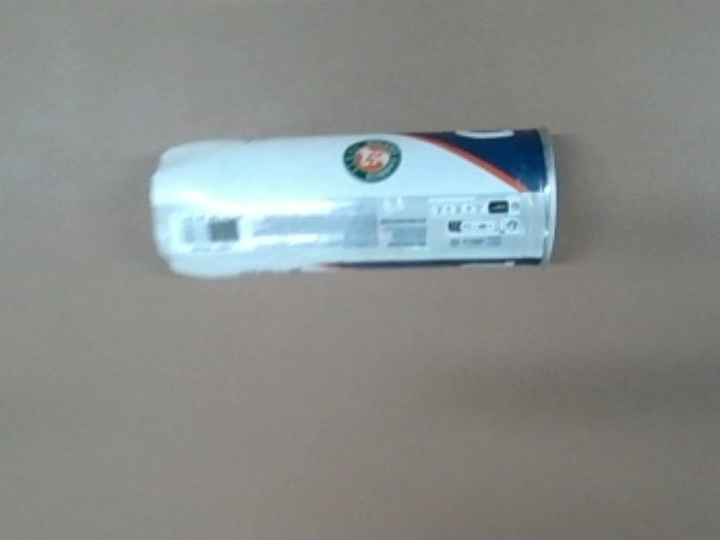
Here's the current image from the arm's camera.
<question>Work out how far the can seen at column 354, row 203 is from the spot at pixel column 197, row 493. (Unit: mm)</question>
<answer>229 millimeters</answer>
<question>Checking: how far is the can seen at column 354, row 203 from my camera right now, in mm?</question>
<answer>413 millimeters</answer>
<question>Say the depth of the spot at pixel column 421, row 50. (Unit: mm)</question>
<answer>475 millimeters</answer>
<question>How much distance separates the camera from the spot at pixel column 505, row 373, in mm?</question>
<answer>493 millimeters</answer>
<question>What distance is the spot at pixel column 197, row 493 from the camera at, in mm?</question>
<answer>514 millimeters</answer>
<question>What's the depth of the spot at pixel column 25, row 52 in this frame, in mm?</question>
<answer>487 millimeters</answer>
